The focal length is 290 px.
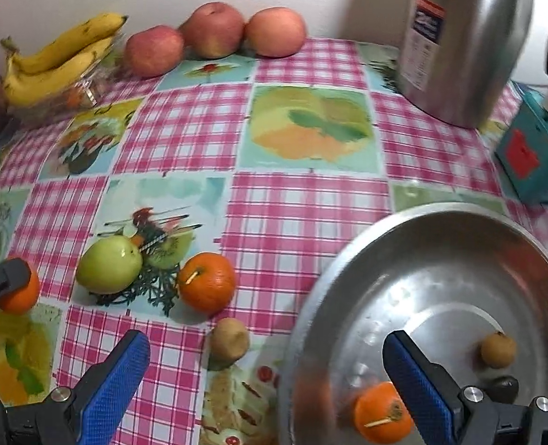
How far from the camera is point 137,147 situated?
260 mm

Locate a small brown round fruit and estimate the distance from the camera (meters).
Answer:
(498, 350), 0.132 meters

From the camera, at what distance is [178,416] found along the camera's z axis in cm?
14.8

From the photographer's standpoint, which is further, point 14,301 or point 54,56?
point 54,56

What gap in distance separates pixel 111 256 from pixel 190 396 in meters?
0.105

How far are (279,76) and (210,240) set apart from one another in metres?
0.206

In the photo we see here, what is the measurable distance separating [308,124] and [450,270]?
0.562 ft

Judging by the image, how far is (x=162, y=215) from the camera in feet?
0.726

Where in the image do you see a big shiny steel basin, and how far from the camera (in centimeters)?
[447, 248], 18.0 centimeters

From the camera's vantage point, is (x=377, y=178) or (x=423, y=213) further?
(x=377, y=178)

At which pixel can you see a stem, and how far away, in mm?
(377, 423), 115 mm

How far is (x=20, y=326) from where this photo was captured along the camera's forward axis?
17.9 centimetres

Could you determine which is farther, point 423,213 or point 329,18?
point 329,18

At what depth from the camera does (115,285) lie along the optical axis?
0.567ft

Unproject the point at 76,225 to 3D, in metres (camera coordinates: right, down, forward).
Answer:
(-0.181, -0.002, 0.225)

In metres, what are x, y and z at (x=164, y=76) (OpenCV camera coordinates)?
(-0.139, -0.195, 0.330)

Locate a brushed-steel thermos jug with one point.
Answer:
(463, 19)

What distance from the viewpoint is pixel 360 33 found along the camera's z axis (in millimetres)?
336

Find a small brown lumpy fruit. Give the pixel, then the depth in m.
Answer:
(229, 341), 0.151 m

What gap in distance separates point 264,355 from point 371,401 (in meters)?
0.071

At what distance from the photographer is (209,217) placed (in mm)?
216

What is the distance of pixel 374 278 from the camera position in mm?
174
